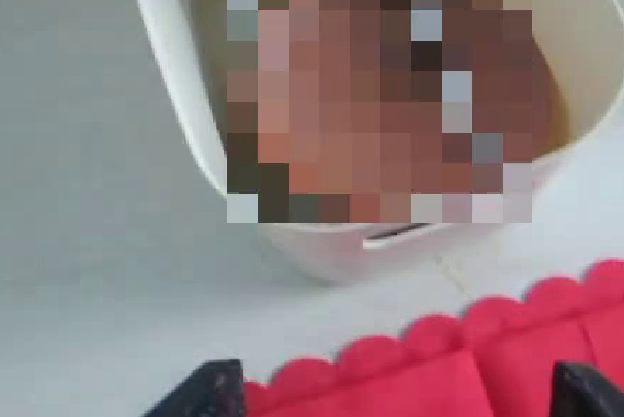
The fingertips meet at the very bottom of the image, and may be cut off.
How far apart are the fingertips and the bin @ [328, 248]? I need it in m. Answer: Roughly 0.157 metres.
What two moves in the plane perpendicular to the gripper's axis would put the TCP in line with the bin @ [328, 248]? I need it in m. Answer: Left: 0.028 metres, down: 0.032 metres.
